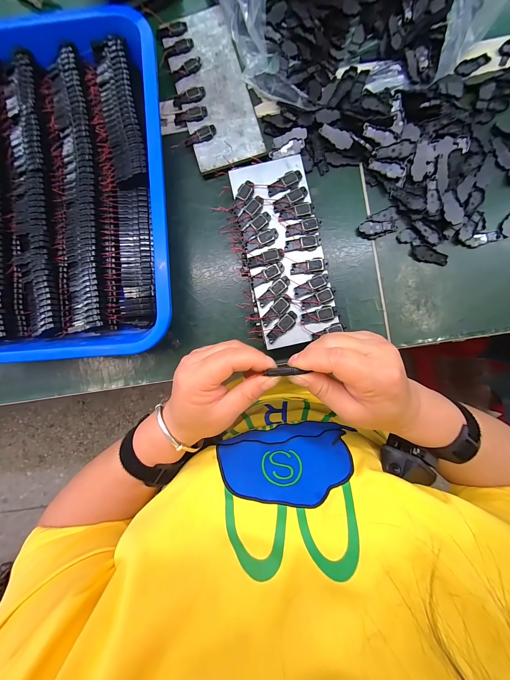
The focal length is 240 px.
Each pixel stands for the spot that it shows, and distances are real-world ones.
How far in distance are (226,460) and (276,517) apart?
0.202 ft

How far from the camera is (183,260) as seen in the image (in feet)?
0.922

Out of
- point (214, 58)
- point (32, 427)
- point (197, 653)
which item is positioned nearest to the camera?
point (197, 653)

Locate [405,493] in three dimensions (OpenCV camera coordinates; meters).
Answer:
(0.120, 0.122, 0.190)

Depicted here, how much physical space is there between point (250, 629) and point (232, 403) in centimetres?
13.1

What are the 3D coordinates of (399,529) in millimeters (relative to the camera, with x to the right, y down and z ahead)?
(106, 139, 175)

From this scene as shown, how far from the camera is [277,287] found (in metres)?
0.247

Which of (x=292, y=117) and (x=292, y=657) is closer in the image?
(x=292, y=657)

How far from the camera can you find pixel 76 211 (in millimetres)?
259

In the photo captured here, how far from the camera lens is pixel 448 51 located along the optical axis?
25.6cm

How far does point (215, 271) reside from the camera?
0.282 m

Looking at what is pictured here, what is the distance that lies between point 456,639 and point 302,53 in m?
0.515

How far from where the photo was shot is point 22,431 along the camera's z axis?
1096 mm

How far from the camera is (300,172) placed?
0.253m

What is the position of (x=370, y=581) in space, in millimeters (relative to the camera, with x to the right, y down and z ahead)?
(78, 162, 161)

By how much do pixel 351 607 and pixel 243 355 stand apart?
0.174m

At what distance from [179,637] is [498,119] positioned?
0.544 meters

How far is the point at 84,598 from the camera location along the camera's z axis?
16.1 centimetres

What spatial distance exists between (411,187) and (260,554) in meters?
0.384

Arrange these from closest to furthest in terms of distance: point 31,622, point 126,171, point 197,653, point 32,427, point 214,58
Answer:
point 197,653, point 31,622, point 126,171, point 214,58, point 32,427

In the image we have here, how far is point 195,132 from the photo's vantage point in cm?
27.7

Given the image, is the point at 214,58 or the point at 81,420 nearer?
the point at 214,58
